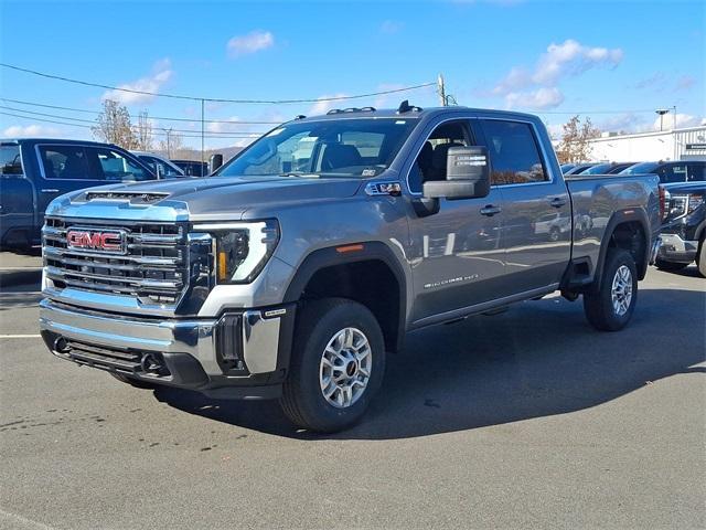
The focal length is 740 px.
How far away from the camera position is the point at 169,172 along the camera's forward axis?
16.5m

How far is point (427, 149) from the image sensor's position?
5.55m

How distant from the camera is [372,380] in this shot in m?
4.90

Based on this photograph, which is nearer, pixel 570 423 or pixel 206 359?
pixel 206 359

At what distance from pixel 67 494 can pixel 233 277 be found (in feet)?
4.64

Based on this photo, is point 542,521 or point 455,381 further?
point 455,381

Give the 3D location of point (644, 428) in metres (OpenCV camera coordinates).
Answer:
(1.94, 1.09, 4.89)

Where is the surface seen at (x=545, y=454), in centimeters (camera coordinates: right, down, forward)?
(115, 113, 440)

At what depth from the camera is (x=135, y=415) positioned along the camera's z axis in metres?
5.07

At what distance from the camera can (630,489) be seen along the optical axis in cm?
394

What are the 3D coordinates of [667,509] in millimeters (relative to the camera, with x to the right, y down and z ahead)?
(1597, 1239, 3730)

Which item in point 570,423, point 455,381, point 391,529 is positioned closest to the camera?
point 391,529

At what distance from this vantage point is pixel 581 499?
150 inches

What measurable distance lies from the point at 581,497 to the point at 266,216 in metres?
2.28

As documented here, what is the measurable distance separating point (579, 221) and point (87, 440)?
4739mm

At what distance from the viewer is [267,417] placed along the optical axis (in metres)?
5.06

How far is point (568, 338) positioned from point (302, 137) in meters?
3.54

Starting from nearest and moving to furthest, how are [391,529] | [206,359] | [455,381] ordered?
[391,529]
[206,359]
[455,381]

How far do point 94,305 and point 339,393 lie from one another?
5.28 feet

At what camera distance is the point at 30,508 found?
12.0ft

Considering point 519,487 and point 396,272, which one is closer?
point 519,487

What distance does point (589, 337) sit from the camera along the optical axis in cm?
757

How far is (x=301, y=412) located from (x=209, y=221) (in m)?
1.30
